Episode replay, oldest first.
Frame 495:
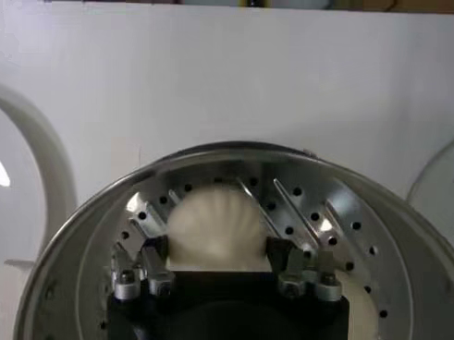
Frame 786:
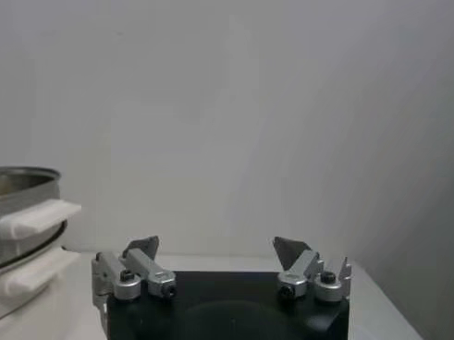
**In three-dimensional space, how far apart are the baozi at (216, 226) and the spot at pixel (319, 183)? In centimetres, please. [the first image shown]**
8.8 cm

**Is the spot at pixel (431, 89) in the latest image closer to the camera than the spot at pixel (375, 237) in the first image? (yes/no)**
No

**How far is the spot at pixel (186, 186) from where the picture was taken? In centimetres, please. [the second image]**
63.3 cm

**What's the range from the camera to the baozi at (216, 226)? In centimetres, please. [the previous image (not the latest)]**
22.6 cm

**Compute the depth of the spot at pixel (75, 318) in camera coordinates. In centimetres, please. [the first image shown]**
24.9 cm

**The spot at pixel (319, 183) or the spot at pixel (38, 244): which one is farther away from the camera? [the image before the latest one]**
The spot at pixel (38, 244)

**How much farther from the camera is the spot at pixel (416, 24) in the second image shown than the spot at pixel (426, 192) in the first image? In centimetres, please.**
16.4 cm

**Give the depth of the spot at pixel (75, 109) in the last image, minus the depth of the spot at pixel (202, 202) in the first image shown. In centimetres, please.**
38.9 cm

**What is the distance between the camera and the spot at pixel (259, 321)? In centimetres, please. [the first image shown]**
12.6 cm

